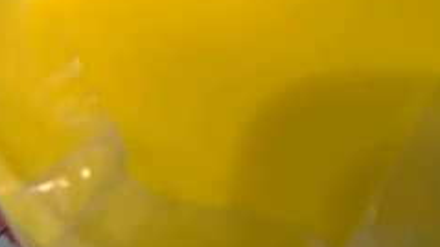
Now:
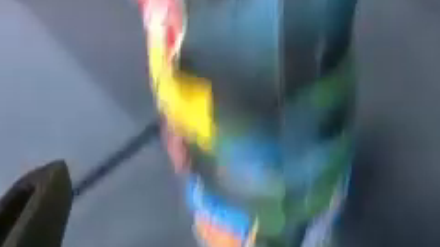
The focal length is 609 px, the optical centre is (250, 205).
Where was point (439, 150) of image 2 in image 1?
out of view
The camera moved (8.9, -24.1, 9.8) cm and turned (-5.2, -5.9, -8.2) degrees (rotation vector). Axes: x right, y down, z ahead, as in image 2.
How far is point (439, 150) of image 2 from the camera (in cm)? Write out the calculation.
Same point in image 1: out of view, so can't triangulate
Depth ≈ 27.5 cm
